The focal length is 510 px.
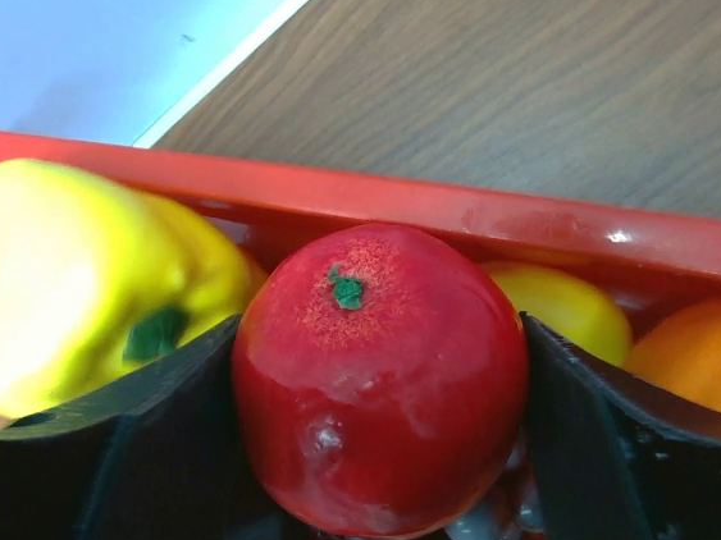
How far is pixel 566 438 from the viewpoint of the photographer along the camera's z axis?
100 mm

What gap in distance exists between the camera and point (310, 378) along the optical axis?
9.8cm

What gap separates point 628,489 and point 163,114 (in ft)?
0.868

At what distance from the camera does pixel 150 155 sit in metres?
0.165

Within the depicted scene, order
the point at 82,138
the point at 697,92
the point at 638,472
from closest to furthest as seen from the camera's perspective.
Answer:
the point at 638,472 < the point at 697,92 < the point at 82,138

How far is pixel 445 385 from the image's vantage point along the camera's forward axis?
0.321ft

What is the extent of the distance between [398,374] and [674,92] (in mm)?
165

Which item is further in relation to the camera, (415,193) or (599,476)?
(415,193)

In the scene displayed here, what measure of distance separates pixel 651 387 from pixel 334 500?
0.063m

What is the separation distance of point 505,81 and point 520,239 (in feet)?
0.349

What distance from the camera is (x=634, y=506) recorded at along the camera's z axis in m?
0.072

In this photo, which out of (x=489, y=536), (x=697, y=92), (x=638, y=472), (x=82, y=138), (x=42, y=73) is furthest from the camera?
(x=82, y=138)

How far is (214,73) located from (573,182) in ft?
0.586

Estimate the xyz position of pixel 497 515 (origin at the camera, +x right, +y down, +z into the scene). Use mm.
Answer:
(38, 68, 138)

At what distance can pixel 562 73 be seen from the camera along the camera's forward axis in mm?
195

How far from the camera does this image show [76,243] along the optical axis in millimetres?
120

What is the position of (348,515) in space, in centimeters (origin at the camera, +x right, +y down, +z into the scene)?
(-0.2, 4.8, 9.9)

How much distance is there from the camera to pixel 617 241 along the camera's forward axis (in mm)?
118

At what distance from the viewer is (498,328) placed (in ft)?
0.352

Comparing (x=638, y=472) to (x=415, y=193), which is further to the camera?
(x=415, y=193)

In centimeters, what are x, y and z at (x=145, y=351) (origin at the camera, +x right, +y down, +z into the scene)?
(-5.7, 2.2, 13.8)

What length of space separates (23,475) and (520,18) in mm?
217

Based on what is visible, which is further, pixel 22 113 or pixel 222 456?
pixel 22 113
